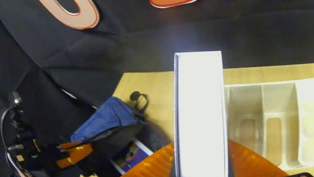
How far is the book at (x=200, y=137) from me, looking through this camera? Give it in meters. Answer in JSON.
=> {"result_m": 0.11}
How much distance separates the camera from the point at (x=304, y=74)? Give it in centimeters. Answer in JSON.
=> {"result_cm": 47}
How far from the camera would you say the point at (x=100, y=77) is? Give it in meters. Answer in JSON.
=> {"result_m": 0.89}
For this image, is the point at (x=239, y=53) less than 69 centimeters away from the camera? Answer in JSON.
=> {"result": true}
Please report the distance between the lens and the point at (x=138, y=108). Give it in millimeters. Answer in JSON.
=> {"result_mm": 744}
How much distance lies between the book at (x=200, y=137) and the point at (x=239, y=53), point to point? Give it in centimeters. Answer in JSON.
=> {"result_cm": 48}
